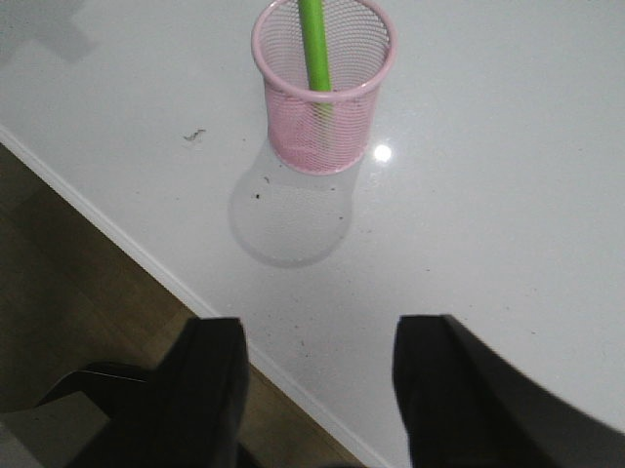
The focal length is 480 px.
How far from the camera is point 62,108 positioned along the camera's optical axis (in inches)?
15.62

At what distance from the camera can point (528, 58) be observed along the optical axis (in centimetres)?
42.1

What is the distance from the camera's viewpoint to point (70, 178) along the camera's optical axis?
371mm

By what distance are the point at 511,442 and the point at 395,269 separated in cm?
27.5

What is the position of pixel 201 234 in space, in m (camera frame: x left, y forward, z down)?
(0.079, 0.354, 0.009)

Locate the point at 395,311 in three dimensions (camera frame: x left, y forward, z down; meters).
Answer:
(-0.059, 0.333, 0.061)

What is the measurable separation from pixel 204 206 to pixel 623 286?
0.306 m

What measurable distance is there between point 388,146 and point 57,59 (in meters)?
0.292

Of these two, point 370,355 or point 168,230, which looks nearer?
point 370,355

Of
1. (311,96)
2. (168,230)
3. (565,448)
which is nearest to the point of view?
(565,448)

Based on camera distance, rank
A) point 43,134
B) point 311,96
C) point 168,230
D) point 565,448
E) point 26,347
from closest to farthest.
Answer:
point 565,448, point 311,96, point 168,230, point 43,134, point 26,347

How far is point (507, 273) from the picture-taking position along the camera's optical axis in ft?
1.128

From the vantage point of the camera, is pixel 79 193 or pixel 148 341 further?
pixel 148 341

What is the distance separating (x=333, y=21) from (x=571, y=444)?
1.021 feet

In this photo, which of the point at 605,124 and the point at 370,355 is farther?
the point at 605,124

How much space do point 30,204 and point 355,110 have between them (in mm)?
1174

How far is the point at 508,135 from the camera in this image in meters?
0.390

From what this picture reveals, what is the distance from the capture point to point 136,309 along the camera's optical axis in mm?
1121

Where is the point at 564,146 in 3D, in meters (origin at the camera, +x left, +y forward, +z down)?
(-0.204, 0.386, -0.061)

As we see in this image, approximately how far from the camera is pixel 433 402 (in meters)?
0.084

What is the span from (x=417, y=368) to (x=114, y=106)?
14.83 inches

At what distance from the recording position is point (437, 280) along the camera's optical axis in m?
0.342

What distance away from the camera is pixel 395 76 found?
41.3 centimetres
